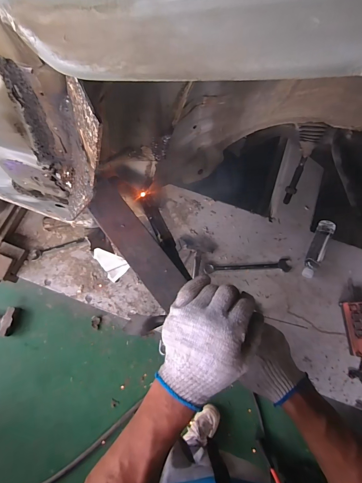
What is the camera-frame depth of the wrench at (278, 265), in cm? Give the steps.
Edge pixels: (205, 266), (290, 265)
Real size across the line of sight: about 28.8 cm
Apparent size = sqrt((290 - 205)^2 + (266 - 265)^2) = 85 px
Focal length: about 280 px
Distance from the camera = focal length * real size / apparent size = 280 * 28.8 / 85 = 94.9 cm
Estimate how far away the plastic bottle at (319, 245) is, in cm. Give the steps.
Edge pixels: (328, 220), (305, 277)
Real size across the line of sight: about 21.0 cm
Apparent size = sqrt((328 - 305)^2 + (277 - 220)^2) = 61 px
Distance from the camera = focal length * real size / apparent size = 280 * 21.0 / 61 = 96.4 cm
